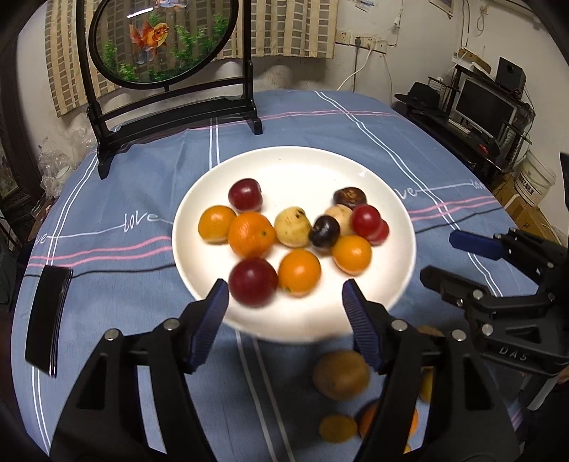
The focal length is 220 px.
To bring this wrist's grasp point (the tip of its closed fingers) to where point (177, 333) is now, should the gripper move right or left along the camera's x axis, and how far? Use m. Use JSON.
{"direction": "left", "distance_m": 0.039}

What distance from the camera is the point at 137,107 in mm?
323

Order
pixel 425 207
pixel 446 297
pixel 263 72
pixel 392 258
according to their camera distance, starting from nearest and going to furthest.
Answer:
pixel 446 297 < pixel 392 258 < pixel 425 207 < pixel 263 72

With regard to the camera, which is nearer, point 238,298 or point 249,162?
point 238,298

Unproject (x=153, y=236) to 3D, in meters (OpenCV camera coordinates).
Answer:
(-0.148, 0.012, 0.217)

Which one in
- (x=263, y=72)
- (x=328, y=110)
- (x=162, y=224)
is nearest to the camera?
(x=162, y=224)

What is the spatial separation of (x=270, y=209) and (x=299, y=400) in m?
0.205

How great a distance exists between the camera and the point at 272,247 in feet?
0.738

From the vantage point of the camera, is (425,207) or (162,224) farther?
(425,207)

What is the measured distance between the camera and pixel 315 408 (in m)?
0.128

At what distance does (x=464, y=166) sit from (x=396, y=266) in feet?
1.322

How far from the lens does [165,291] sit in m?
0.189

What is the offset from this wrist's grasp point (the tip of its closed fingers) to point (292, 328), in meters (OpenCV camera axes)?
(0.007, 0.047, 0.029)

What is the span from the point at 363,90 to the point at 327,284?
126.3 cm

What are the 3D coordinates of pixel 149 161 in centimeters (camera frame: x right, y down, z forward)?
(-24.3, -11.5, 33.1)

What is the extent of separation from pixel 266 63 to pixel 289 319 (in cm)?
111.3

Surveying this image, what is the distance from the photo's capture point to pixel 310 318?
0.575 ft

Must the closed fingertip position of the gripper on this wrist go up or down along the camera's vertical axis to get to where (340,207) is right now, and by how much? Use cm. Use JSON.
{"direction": "up", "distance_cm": 5.4}

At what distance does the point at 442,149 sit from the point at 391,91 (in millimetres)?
970

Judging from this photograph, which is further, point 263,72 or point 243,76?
point 263,72

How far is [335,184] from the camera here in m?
0.288

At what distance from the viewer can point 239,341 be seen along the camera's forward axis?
16.5 centimetres

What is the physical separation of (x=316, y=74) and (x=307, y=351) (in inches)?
47.36

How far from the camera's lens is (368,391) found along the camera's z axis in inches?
5.29

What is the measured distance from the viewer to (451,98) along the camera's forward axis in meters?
0.985

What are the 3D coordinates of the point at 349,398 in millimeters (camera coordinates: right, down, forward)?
(49, 129, 120)

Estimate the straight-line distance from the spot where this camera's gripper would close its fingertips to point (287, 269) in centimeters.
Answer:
4.2
